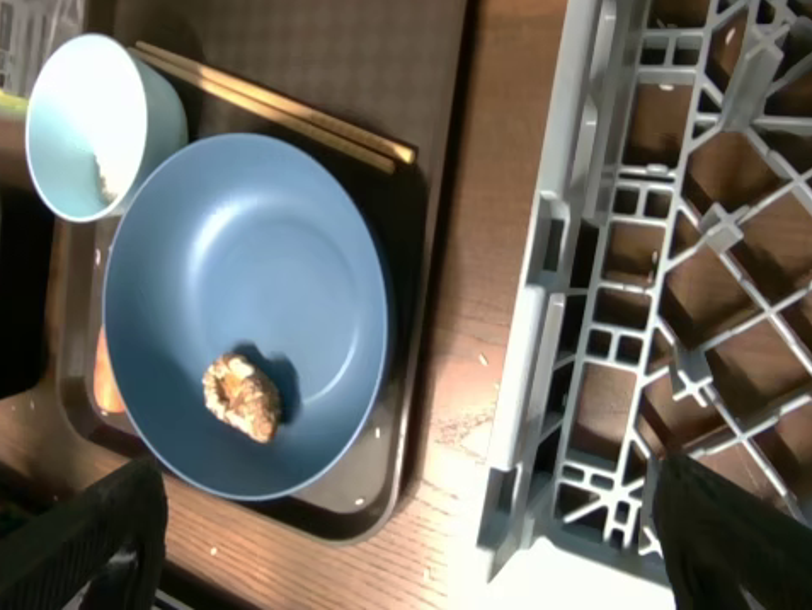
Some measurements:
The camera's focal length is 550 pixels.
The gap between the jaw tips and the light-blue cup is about 415 mm.
